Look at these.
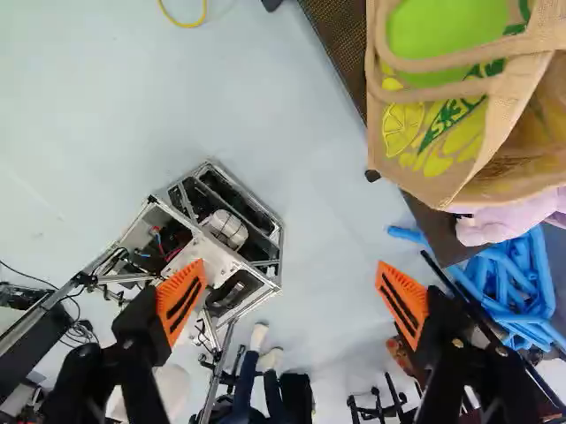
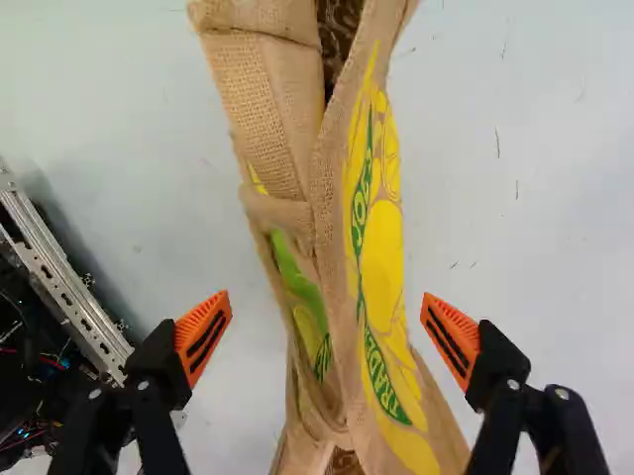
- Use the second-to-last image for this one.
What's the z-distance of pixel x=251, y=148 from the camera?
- Pixel x=251, y=148 has a depth from the camera of 110.2 centimetres.
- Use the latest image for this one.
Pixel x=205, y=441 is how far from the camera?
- Along the camera's viewing axis, pixel x=205, y=441 is 58.7 centimetres out.
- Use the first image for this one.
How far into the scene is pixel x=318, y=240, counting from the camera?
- The estimated depth of pixel x=318, y=240 from the camera is 136.5 centimetres.
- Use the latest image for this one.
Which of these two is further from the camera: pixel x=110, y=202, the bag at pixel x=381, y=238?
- Between pixel x=110, y=202 and the bag at pixel x=381, y=238, the one lying at greater depth is pixel x=110, y=202.
